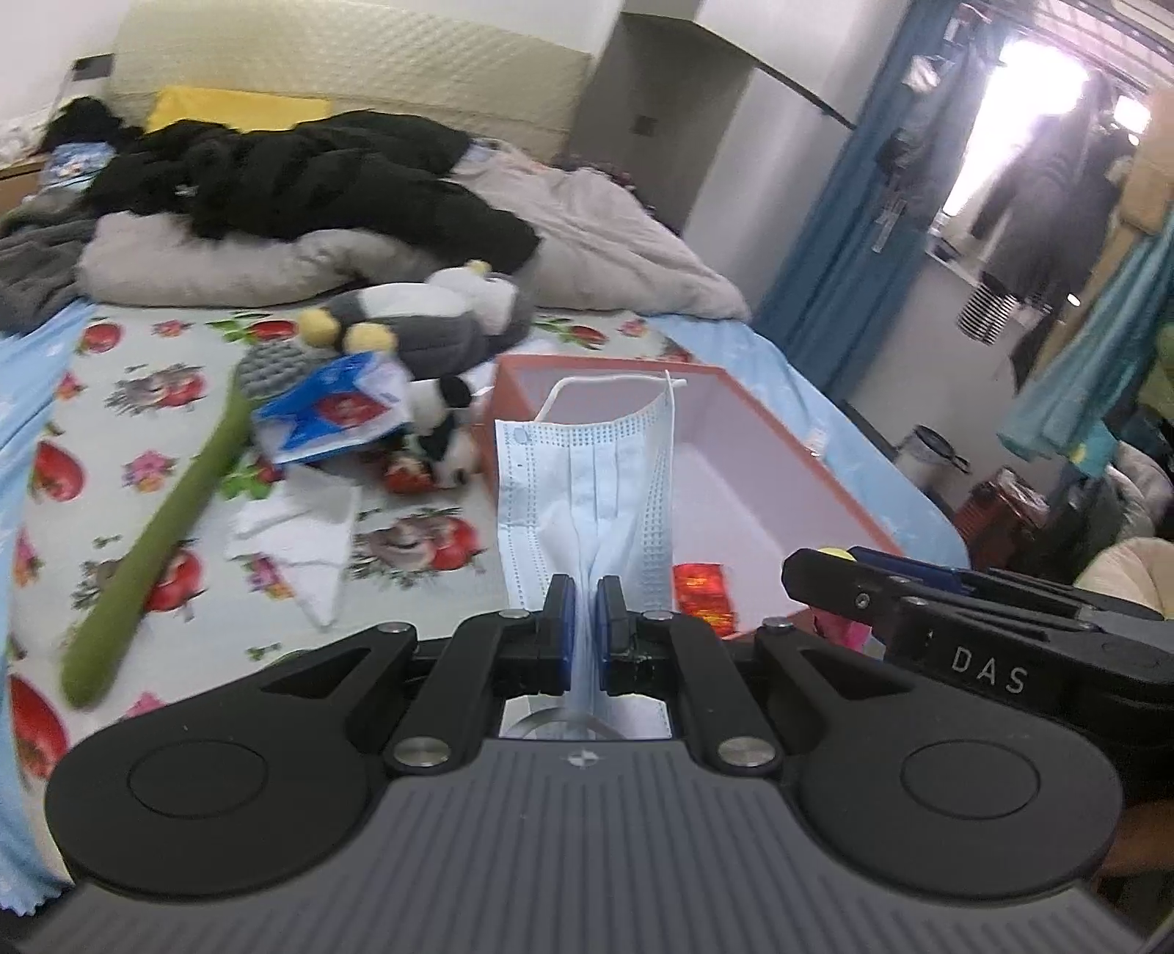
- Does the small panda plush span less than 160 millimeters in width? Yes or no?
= yes
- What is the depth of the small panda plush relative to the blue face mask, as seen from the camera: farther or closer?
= farther
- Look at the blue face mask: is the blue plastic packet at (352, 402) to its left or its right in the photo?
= left
